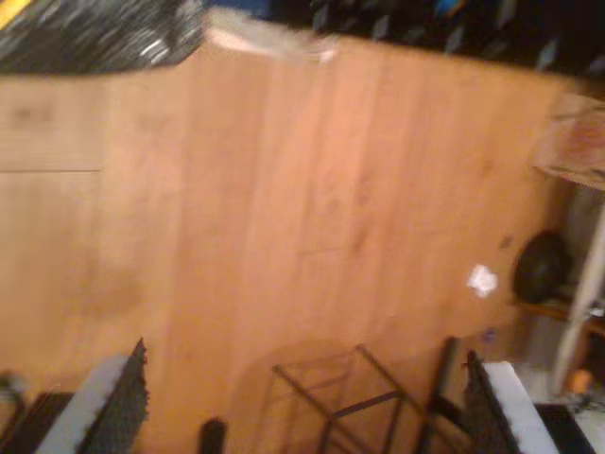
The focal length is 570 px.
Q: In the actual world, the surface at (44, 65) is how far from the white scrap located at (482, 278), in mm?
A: Approx. 569 mm.
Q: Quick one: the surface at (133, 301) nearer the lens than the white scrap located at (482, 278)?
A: Yes.
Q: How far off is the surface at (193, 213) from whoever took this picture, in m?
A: Approx. 0.375 m.
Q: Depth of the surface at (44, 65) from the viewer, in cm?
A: Approx. 23.8 cm.
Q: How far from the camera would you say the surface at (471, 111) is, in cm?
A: Approx. 55.0 cm.
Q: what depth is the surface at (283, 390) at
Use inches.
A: Approx. 20.4 in.
